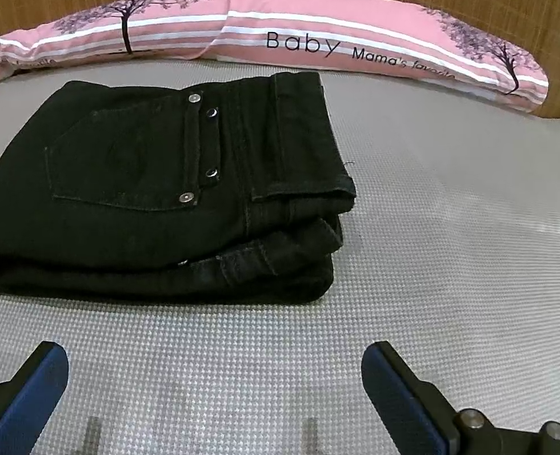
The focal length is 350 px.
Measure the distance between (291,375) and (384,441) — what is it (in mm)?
64

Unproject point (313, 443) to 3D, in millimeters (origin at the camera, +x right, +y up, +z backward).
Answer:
(21, -106, -151)

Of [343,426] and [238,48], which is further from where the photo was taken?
[238,48]

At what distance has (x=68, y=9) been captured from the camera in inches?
19.85

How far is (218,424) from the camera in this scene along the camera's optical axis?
15.2 cm

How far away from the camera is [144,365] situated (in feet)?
0.546

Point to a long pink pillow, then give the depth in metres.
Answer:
[276, 37], 0.403 metres

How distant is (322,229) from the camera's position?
0.594ft

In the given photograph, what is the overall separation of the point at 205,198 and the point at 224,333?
8.0 centimetres

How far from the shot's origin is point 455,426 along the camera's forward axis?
70 millimetres

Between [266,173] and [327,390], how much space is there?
131 mm

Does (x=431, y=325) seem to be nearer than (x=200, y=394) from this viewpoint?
No

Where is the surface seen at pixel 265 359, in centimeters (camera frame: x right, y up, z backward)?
(-0.6, -7.0, -17.9)

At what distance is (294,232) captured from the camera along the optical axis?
0.182 metres

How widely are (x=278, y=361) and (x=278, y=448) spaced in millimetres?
47

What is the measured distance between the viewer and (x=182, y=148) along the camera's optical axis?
9.38 inches

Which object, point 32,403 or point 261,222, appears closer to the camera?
point 32,403

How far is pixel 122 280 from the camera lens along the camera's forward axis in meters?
0.176
